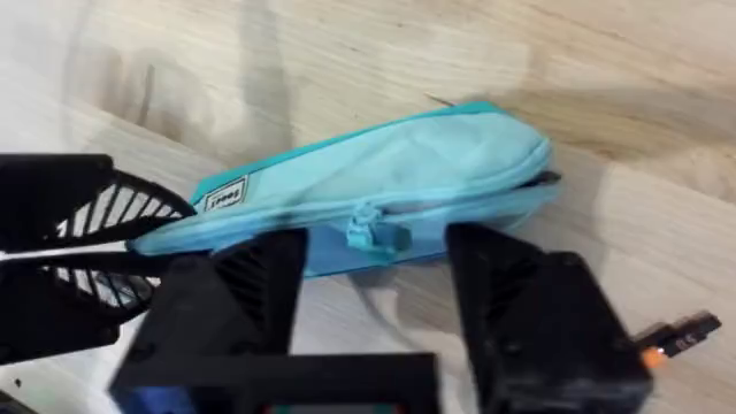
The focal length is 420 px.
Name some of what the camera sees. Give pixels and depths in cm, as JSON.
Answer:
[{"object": "bag", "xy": [378, 184], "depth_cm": 20.2}]

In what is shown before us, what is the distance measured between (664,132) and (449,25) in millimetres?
133

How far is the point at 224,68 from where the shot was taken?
29.1 cm

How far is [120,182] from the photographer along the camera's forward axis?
0.202 m

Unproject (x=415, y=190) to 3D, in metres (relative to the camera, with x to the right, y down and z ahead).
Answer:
(0.020, -0.005, 0.197)

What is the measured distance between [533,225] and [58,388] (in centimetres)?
42.2

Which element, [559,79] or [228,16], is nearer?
[559,79]

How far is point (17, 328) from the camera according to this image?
0.555 feet

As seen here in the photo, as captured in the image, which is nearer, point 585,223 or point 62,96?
point 585,223

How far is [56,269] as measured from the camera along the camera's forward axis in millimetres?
185

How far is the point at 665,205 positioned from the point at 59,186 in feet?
0.997

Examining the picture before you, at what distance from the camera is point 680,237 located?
23.2 centimetres

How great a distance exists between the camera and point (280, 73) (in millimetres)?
281

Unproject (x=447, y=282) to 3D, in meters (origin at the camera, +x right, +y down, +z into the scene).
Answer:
(0.048, 0.052, 0.269)

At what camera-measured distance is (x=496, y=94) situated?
24.8cm

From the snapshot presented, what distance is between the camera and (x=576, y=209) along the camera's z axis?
0.244 meters

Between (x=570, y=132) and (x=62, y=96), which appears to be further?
(x=62, y=96)

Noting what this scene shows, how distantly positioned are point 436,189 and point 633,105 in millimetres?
128
